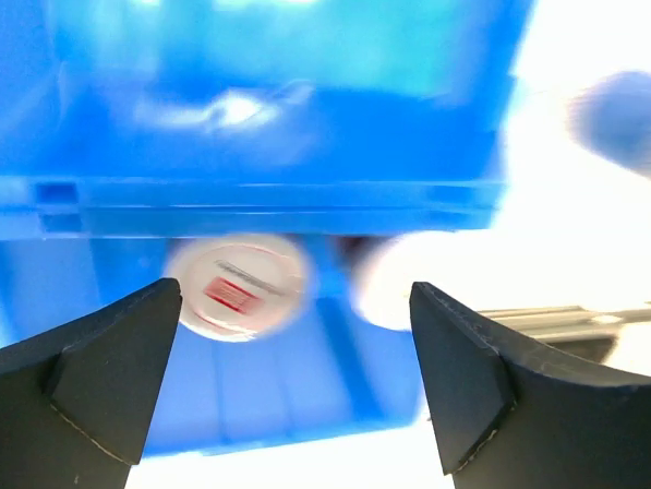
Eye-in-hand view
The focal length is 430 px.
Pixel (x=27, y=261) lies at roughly 16 cm from the camera.
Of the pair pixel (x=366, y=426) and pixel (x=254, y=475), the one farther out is pixel (x=254, y=475).
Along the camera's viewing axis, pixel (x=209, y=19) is 21 cm out.
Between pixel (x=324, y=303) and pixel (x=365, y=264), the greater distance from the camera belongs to pixel (x=324, y=303).
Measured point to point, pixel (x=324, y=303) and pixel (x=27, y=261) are 21 cm apart.
